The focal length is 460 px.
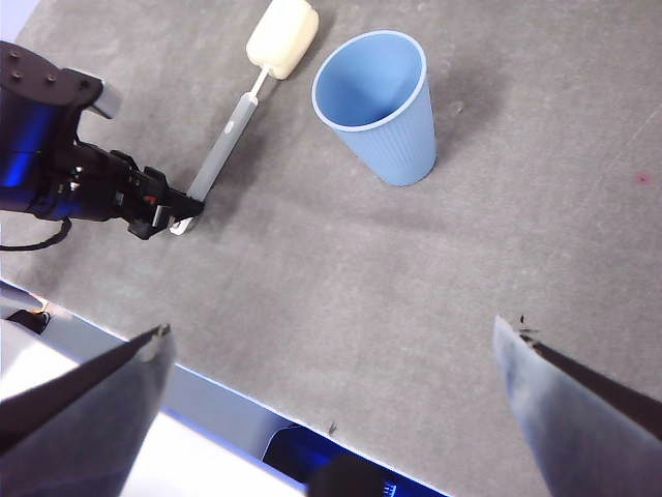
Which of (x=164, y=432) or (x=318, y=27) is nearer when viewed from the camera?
(x=164, y=432)

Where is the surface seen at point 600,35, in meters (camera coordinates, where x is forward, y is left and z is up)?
(0.386, -0.216, 0.175)

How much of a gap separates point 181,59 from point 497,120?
408mm

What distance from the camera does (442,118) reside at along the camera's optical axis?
41.7cm

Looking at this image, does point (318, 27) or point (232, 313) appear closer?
point (232, 313)

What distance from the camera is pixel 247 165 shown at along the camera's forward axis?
1.600 ft

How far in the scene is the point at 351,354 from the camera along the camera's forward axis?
14.72 inches

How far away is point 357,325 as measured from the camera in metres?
0.380

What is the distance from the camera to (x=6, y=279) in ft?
1.869

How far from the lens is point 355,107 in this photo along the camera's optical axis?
15.26 inches

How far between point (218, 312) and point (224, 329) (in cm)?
1.9

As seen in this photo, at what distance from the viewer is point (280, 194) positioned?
0.458m

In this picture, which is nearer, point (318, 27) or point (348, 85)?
point (348, 85)

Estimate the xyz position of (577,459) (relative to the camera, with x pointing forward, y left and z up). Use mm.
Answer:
(98, -50, -45)

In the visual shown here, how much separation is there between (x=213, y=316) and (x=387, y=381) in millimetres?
178

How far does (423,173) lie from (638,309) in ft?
0.603

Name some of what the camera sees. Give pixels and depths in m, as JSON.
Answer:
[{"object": "brush", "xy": [233, 128], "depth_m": 0.492}]

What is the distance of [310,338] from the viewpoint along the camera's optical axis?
392 mm
